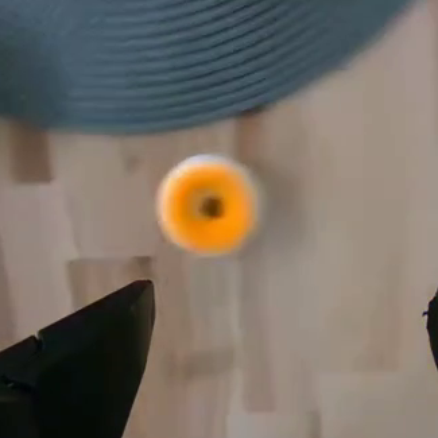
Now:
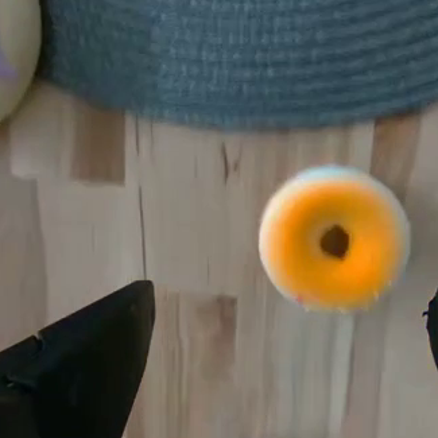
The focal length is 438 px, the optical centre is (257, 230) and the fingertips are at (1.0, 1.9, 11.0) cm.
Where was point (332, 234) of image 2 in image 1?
[209, 202]
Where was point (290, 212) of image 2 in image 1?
[178, 190]
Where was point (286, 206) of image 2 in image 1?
[174, 186]
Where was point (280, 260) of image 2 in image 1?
[175, 224]
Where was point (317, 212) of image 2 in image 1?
[197, 188]
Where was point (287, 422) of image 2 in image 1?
[202, 342]
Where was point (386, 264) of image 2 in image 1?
[251, 220]
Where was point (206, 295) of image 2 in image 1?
[128, 257]
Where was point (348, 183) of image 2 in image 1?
[217, 166]
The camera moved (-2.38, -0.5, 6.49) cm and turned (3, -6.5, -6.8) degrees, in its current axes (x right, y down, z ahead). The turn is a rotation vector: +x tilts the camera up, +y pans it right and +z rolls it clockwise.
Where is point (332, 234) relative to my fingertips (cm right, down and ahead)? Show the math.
Match in image 1: (209, 202)
Lens distortion: small
Without the rotation = (209, 202) rotated by (-3, 6.5, 6.8) degrees = (261, 223)
Shift in x = 261 - 332 = -71 px
Pixels from centre = 261 - 257 = 4 px
Depth = (focal length · move right - pixels from centre · move ahead) / shift = (438 · (-2.38) - 4 · 6.49) / (-71) = (-1042.44 - 25.96) / (-71) = -1068.4 / (-71) = 15.0 cm
Right of the camera = (x - centre x) · depth / focal length = (332 - 257) · 15.0 / 438 = 2.6 cm
Down from the camera = (y - centre y) · depth / focal length = (234 - 230) · 15.0 / 438 = 0.1 cm
Offset = (right, down, depth) - fingertips = (2.6, 0.1, 15.0) - (1.0, 1.9, 11.0) = (1.6, -1.8, 4.0) cm
If I closed now, would that point be between the fingertips? no
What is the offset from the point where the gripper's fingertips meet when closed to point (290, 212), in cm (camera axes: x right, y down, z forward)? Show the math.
Match in image 1: (178, 190)
Lens distortion: small
Without the rotation = (178, 190) rotated by (-3, 6.5, 6.8) degrees = (232, 207)
Shift in x = 232 - 290 = -58 px
Pixels from centre = 232 - 257 = -25 px
Depth = (focal length · move right - pixels from centre · move ahead) / shift = (438 · (-2.38) - (-25) · 6.49) / (-58) = (-1042.44 - (-162.25)) / (-58) = -880.19 / (-58) = 15.2 cm
Right of the camera = (x - centre x) · depth / focal length = (290 - 257) · 15.2 / 438 = 1.1 cm
Down from the camera = (y - centre y) · depth / focal length = (212 - 230) · 15.2 / 438 = -0.6 cm
Offset = (right, down, depth) - fingertips = (1.1, -0.6, 15.2) - (1.0, 1.9, 11.0) = (0.1, -2.5, 4.2) cm
If I closed now, would that point be between the fingertips? no
